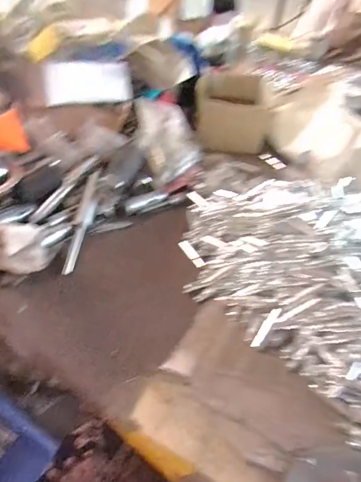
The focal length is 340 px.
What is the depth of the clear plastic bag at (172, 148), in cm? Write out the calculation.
Edge pixels: (137, 98), (174, 182)
Physical span ≈ 15.8 cm
Span in the image = sqrt((174 - 137)^2 + (182 - 98)^2) = 92 px
Depth = focal length * physical span / span in the image = 340 * 15.8 / 92 = 58.4 cm
